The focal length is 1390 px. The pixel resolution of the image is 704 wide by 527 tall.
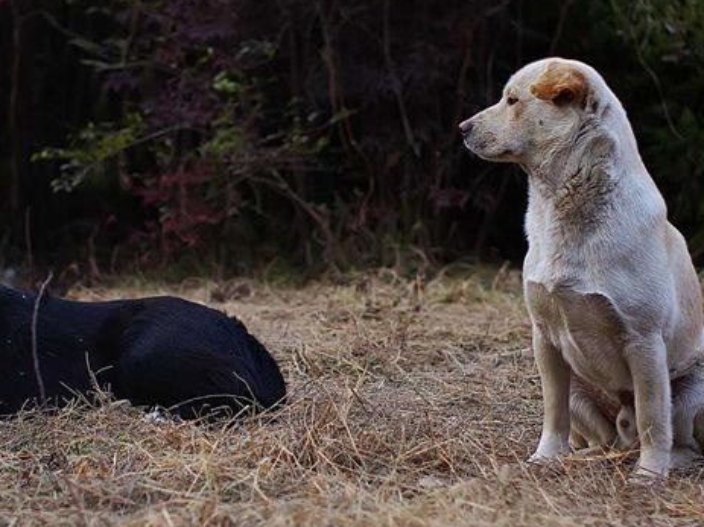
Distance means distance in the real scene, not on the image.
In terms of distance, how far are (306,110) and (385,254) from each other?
42.9 inches

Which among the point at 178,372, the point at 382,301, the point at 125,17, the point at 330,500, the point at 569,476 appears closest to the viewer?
the point at 330,500

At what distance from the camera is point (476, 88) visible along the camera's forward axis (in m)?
8.93

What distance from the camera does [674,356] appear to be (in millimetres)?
4138

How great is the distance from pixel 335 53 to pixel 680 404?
4.99 metres

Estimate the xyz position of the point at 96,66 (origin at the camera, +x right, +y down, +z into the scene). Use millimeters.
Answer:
(-1649, -1277, 8913)

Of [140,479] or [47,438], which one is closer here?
[140,479]

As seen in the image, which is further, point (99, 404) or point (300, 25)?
point (300, 25)

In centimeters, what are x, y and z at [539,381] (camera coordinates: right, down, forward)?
(74, 47, 558)

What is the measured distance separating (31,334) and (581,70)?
213 cm

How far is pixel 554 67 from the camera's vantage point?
13.3ft

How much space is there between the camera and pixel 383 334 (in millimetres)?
6269

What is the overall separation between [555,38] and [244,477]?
5.93 m

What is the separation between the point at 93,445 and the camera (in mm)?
4074

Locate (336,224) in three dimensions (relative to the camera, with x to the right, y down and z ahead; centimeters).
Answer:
(-10, -25, 889)

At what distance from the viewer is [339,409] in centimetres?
425

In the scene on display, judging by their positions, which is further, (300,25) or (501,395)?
(300,25)

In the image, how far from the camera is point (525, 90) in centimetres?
409

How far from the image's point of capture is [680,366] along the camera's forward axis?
4175mm

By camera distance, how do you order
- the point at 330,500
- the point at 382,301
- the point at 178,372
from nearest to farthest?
the point at 330,500 < the point at 178,372 < the point at 382,301

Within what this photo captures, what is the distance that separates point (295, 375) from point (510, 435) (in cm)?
124

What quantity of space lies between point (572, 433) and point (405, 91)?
14.8ft

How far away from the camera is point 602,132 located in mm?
4002
